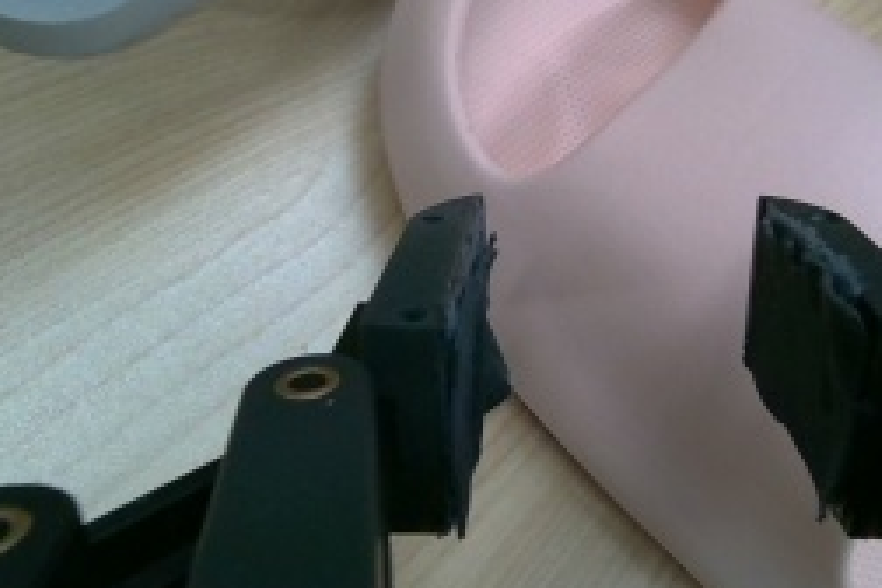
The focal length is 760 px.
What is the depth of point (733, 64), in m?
0.15
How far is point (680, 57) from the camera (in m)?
0.15
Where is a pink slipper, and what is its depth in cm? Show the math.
Position in the image: (624, 141)
Endpoints: (589, 467), (850, 32)
Size in the image = sqrt((850 - 589)^2 + (467 - 32)^2) = 507 px
Physical size ≈ 10.5 cm
Distance = focal length * physical size / size in the image = 760 * 10.5 / 507 = 15.7 cm
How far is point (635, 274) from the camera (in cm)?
14.1
